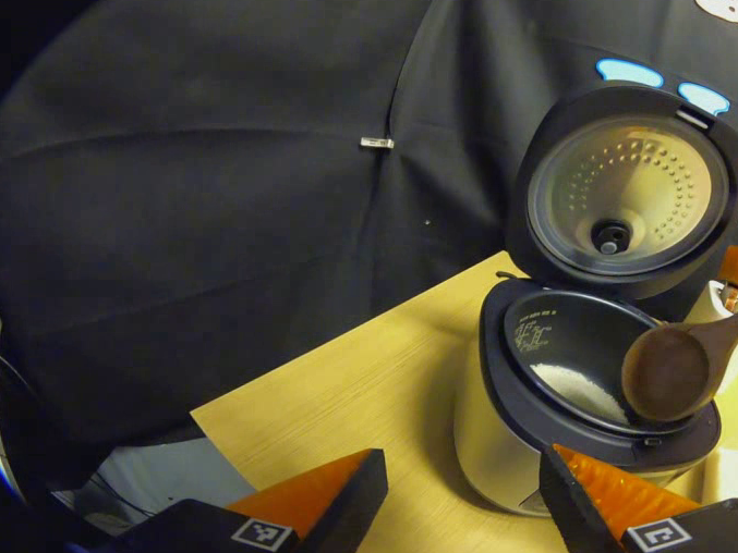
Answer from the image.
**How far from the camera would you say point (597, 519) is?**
61 mm

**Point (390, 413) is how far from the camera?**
355 mm

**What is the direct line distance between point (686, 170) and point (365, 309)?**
1030 mm

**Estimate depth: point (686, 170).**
202 mm

